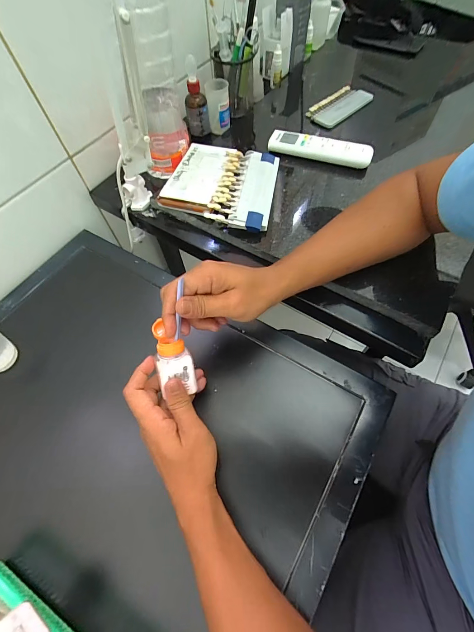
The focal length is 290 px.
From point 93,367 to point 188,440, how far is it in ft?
1.143

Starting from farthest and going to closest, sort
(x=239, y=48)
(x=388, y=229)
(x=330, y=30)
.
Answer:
(x=330, y=30) → (x=239, y=48) → (x=388, y=229)

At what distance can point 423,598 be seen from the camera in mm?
382

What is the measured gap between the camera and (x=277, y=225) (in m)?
0.446

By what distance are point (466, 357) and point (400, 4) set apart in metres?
1.122

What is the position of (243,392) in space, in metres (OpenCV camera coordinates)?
(0.015, 0.191, 0.726)

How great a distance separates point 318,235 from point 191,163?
0.908 ft

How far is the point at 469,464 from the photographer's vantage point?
0.295 m

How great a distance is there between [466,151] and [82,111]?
61.3 centimetres

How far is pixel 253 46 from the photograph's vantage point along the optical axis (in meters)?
0.548

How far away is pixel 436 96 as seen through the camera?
1.054m

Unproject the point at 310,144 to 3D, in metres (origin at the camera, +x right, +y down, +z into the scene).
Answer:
(0.129, -0.302, 0.513)

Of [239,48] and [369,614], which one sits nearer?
[369,614]

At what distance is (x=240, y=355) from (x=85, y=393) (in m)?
0.354

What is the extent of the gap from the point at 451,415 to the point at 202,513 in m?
0.431

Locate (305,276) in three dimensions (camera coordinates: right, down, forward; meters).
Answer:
(0.083, -0.047, 0.349)

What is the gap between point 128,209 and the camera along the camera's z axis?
1.647ft

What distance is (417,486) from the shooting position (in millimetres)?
433

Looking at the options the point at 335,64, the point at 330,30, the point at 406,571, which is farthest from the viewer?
the point at 335,64

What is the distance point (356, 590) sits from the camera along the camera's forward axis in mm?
401

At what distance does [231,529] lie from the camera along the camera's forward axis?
0.959 feet

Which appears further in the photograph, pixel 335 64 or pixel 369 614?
pixel 335 64

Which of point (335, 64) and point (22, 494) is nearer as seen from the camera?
point (22, 494)
